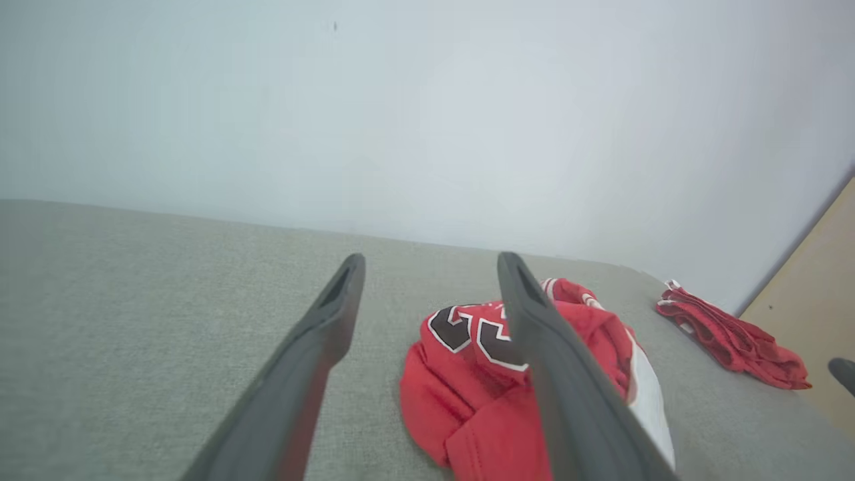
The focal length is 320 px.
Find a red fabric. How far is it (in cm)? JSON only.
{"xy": [740, 345], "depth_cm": 39.4}
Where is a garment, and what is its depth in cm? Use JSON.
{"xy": [470, 413], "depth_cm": 21.7}
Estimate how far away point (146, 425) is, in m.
0.176
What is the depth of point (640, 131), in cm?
65.8
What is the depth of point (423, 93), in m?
0.527
